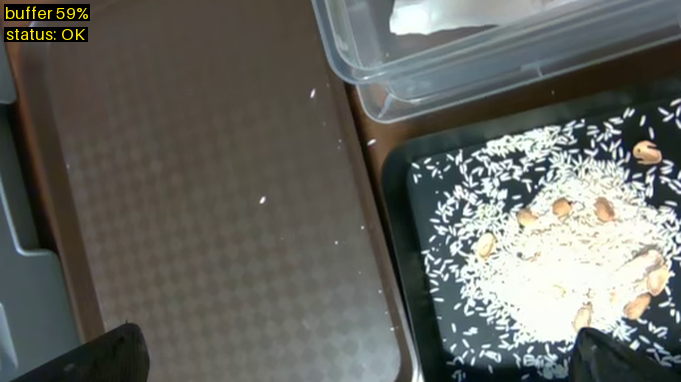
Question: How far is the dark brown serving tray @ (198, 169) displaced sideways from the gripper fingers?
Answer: 13.1 cm left, more or less.

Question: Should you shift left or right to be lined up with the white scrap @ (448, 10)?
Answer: Right, as far as I can tell.

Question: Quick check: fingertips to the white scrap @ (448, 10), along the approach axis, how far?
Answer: The white scrap @ (448, 10) is 23.5 cm ahead.

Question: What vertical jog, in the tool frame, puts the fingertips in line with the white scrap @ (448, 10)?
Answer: Around 7.3 cm up, I think.

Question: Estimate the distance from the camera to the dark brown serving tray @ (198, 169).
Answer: Maybe 36.0 cm.

